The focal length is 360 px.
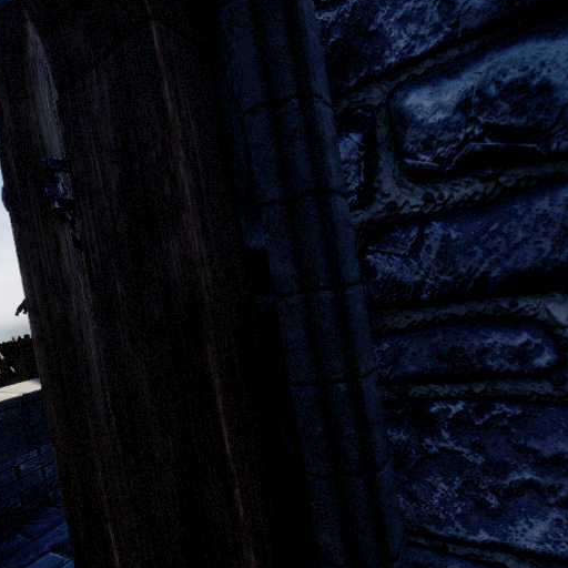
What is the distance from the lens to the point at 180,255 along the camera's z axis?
2.17ft

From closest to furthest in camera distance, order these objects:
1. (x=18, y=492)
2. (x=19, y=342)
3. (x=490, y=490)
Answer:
1. (x=490, y=490)
2. (x=18, y=492)
3. (x=19, y=342)

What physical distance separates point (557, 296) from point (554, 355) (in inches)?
5.0

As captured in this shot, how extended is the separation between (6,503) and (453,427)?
3.84 meters

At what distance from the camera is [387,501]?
685 mm

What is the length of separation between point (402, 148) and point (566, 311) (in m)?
0.51

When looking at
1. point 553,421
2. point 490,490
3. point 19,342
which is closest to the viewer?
point 553,421

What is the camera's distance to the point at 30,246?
83 cm

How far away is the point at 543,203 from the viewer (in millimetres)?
743

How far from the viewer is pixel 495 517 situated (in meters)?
0.83

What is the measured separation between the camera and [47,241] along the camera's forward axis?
0.84 metres

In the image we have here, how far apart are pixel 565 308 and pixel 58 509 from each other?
400cm

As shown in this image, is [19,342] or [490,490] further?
[19,342]

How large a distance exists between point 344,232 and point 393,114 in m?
0.40

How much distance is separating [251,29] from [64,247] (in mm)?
649

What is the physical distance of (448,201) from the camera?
0.84 m

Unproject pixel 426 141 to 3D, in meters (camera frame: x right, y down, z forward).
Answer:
(0.34, -0.34, 0.85)

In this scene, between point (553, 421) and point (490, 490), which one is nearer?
point (553, 421)

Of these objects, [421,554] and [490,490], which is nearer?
[490,490]

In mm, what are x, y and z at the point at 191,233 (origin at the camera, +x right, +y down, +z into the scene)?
(-167, -90, 647)

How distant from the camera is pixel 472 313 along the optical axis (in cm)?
83

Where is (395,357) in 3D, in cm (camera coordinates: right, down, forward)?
(30, 20, 93)

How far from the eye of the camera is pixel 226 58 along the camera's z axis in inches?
30.2
